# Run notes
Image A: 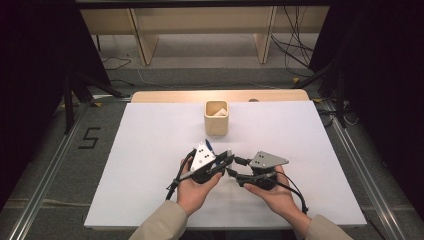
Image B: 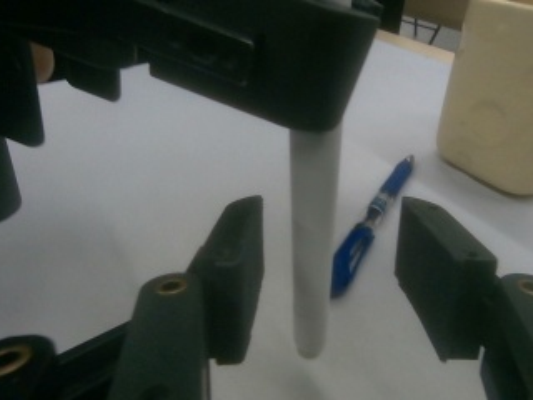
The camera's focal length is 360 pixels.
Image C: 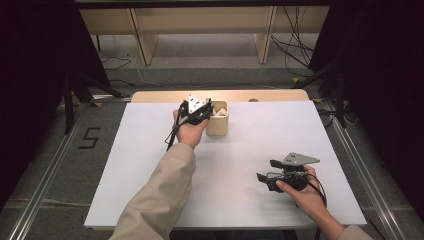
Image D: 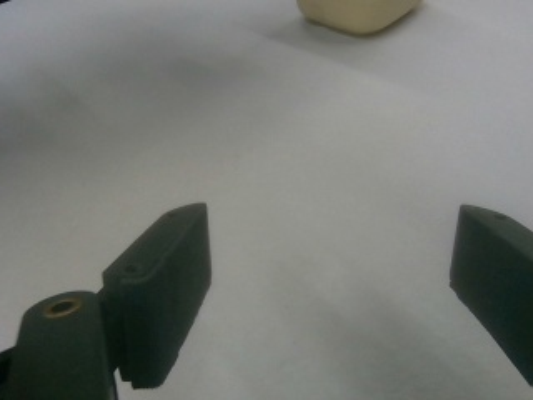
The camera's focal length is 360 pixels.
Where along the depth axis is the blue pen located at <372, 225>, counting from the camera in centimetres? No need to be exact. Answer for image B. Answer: 21 cm.
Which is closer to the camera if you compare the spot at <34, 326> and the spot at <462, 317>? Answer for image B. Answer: The spot at <462, 317>.
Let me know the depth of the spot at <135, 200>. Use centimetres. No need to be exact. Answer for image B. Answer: 26 cm.
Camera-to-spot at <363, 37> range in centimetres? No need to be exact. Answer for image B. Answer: 7 cm.
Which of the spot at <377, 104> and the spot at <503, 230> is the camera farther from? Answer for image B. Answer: The spot at <377, 104>.
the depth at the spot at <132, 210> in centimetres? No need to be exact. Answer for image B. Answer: 25 cm.
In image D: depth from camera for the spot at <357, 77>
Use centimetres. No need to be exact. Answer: 23 cm.
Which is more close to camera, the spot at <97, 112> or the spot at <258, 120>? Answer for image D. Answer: The spot at <258, 120>.
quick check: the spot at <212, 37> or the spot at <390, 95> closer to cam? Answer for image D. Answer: The spot at <390, 95>.
